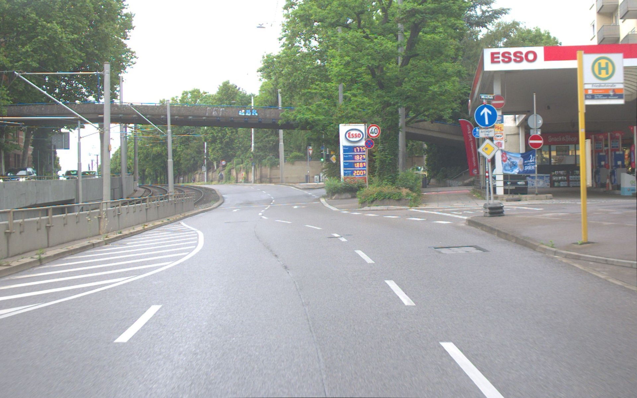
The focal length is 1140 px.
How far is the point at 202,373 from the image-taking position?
8.87 meters

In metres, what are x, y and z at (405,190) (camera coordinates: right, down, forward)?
(3.58, -0.18, 45.85)

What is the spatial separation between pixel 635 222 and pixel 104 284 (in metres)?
12.0

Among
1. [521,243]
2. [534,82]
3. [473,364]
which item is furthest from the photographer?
[534,82]

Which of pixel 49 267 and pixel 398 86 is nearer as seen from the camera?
pixel 49 267

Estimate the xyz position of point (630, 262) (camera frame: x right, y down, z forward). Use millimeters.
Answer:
(4777, 1018, 17288)

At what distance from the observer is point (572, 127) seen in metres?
75.8

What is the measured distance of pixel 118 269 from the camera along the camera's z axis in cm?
1895

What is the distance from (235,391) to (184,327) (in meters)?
3.49

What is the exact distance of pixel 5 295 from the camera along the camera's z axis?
14.7m

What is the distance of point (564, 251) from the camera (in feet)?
63.5

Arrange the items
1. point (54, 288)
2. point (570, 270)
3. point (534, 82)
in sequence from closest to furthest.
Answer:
1. point (54, 288)
2. point (570, 270)
3. point (534, 82)

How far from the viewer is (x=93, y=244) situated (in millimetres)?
25356

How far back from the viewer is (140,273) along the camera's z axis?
18.3 meters

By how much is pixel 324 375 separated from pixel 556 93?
52933mm

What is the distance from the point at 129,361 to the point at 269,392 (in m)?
1.76

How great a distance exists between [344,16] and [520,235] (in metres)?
27.0

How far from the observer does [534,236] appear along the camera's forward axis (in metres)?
22.1

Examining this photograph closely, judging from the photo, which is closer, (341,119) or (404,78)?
(404,78)

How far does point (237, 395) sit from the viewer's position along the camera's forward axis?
8.08 m

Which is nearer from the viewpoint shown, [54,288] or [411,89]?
[54,288]

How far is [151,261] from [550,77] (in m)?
35.8

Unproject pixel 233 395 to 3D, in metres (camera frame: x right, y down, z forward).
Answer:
(-0.59, 1.42, 8.08)
